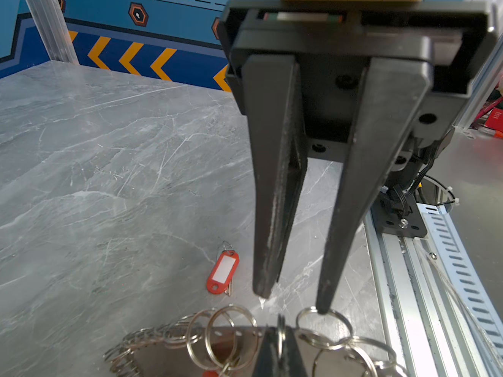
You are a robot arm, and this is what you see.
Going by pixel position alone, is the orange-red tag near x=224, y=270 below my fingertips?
no

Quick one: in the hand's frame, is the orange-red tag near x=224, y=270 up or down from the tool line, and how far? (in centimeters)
10cm down

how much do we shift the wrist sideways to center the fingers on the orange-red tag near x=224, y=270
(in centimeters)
6cm to the left

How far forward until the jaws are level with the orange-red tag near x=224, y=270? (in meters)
0.15m

